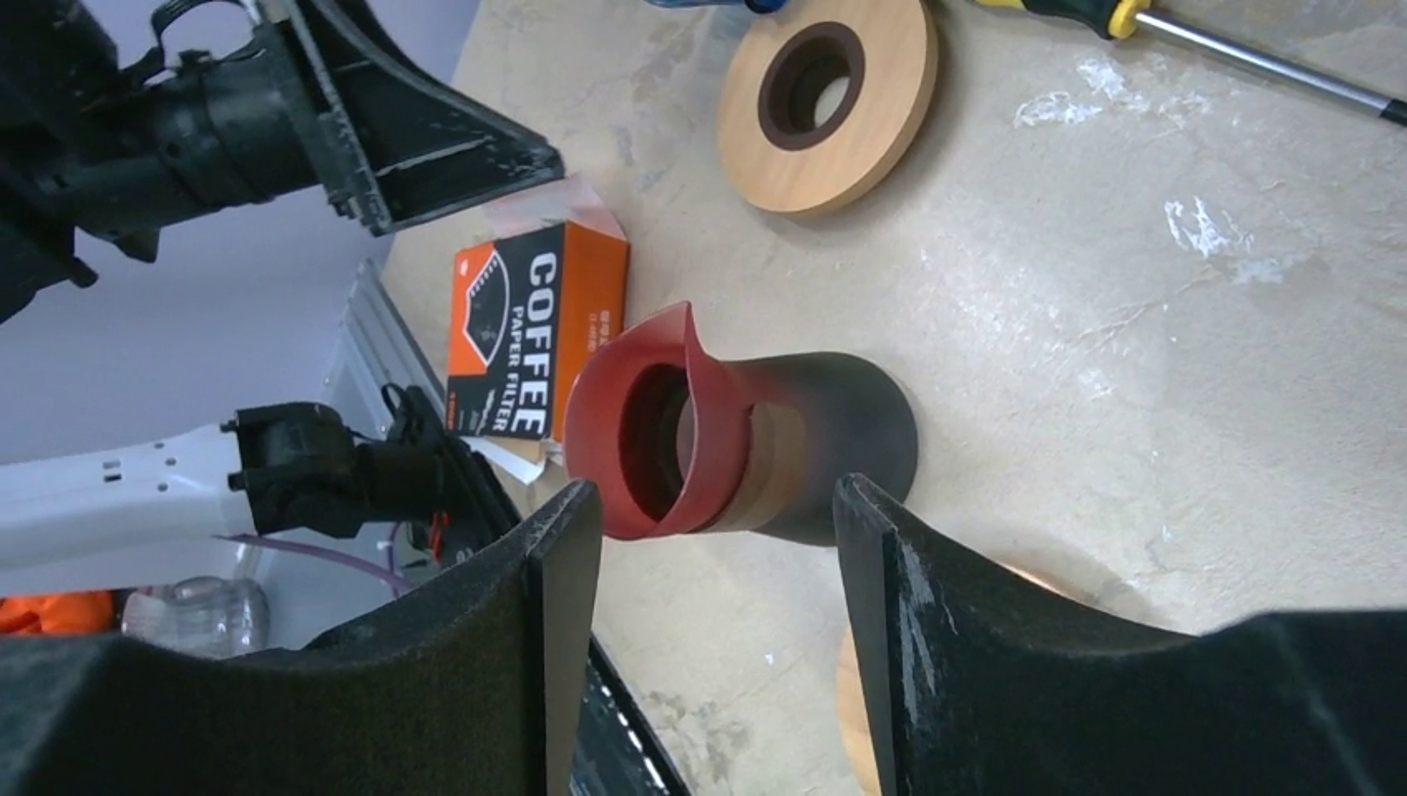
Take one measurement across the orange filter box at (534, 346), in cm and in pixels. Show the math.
Real size ≈ 12.8 cm
Opposite edges: (528, 438), (543, 228)
Size in the image = √((543 − 528)² + (438 − 228)²) = 211 px
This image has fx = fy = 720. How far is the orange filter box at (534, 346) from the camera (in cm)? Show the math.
Distance = focal length × real size / size in the image = 720 × 12.8 / 211 = 43.7 cm
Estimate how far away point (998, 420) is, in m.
0.29
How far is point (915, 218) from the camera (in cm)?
32.7
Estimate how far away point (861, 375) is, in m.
0.32
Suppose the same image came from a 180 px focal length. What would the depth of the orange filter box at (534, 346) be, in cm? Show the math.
Distance = focal length × real size / size in the image = 180 × 12.8 / 211 = 10.9 cm
